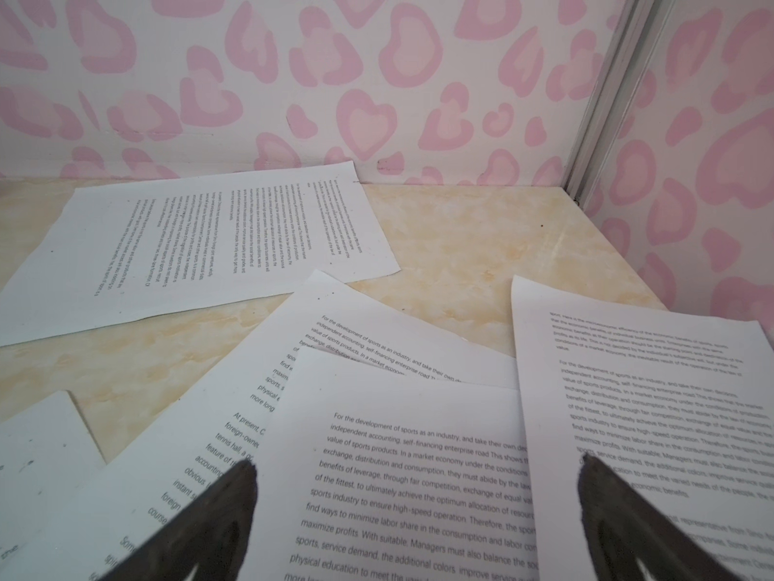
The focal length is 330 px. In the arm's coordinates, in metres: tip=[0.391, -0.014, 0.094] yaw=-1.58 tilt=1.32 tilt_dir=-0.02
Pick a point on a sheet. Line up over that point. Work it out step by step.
Sheet: at (146, 249)
Going straight down, the gripper lands at: (404, 556)
Gap right in the image ≈ -0.237 m
Gap up in the image ≈ 0.208 m
Image right, in the arm's axes = (cos(yaw), sin(yaw)) = (cos(-1.58), sin(-1.58)) = (-0.009, -1.000)
Image up, in the arm's axes = (-sin(yaw), cos(yaw)) = (1.000, -0.009)
Move = gap right · image right + gap up · image up = -0.237 · (-0.009, -1.000) + 0.208 · (1.000, -0.009) = (0.210, 0.235) m
Goal = tip + move = (0.391, -0.014) + (0.210, 0.235) = (0.601, 0.221) m
Length of the move = √(0.210² + 0.235²) = 0.315 m
Already lined up (within 0.02 m)? 0.315 ≥ 0.02, so no
